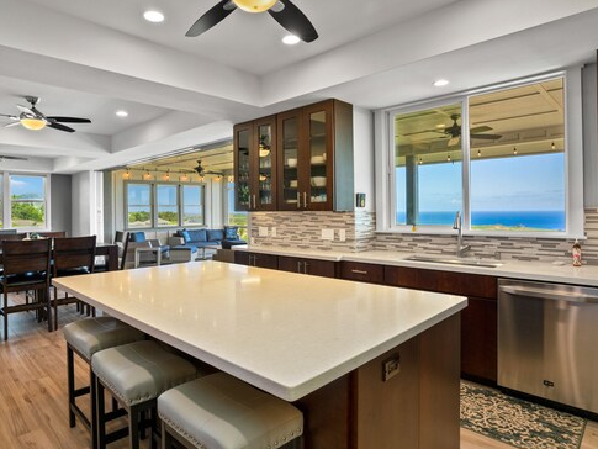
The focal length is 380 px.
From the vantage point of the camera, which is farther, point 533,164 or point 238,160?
point 238,160

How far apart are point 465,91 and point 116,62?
2.93 m

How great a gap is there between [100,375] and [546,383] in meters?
2.68

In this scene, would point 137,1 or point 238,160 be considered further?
point 238,160

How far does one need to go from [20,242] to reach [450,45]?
4.26 m

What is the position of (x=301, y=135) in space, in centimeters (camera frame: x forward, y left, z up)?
(384, -2, 91)

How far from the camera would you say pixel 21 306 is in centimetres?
380

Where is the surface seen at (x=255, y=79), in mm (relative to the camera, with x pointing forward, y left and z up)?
(3741, 438, 1450)

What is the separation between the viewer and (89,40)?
261cm

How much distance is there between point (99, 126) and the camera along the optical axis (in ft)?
19.3

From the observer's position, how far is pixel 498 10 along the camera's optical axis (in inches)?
92.9

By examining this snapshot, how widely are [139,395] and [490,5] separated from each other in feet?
9.37

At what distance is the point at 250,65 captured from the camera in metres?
3.50

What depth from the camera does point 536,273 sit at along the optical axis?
8.46 ft

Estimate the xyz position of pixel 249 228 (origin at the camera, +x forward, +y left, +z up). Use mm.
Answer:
(4917, 654, -55)

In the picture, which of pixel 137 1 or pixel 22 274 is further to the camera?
pixel 22 274

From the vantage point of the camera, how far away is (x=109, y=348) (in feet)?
6.16

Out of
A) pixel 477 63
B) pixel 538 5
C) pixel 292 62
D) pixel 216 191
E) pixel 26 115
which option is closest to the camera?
pixel 538 5

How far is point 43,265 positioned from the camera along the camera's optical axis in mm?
3928

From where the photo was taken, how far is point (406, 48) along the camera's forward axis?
9.03 feet

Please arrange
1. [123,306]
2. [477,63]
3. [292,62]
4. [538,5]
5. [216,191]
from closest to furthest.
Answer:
1. [123,306]
2. [538,5]
3. [477,63]
4. [292,62]
5. [216,191]

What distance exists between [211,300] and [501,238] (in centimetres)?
262

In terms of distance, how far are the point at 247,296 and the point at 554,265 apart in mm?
2351
